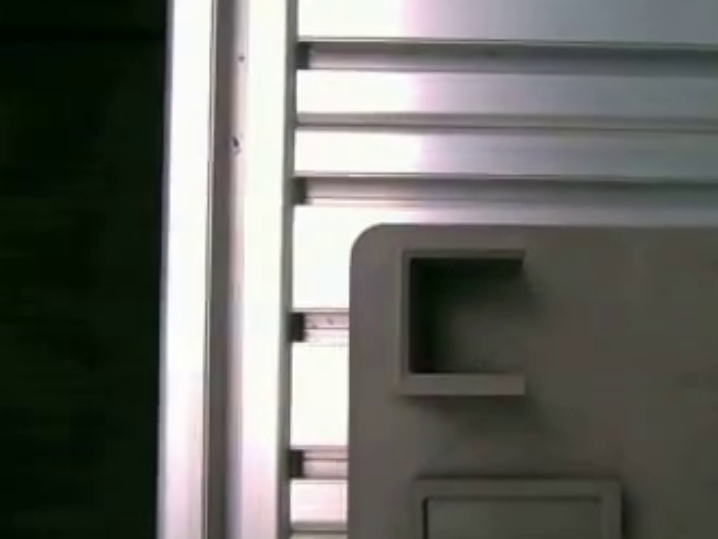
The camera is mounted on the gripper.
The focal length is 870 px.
- camera range to pixel <664, 81>: 25.2 centimeters
- camera range to pixel <223, 289>: 26.2 centimeters
- farthest of pixel <121, 127> and pixel <655, 502>: Pixel <121, 127>
- Euclidean pixel <149, 125>–pixel <121, 127>: 3.6 centimeters
- pixel <53, 448> distance from viewpoint: 113.4 centimeters
- pixel <149, 125> depth (from camera): 116.2 centimeters
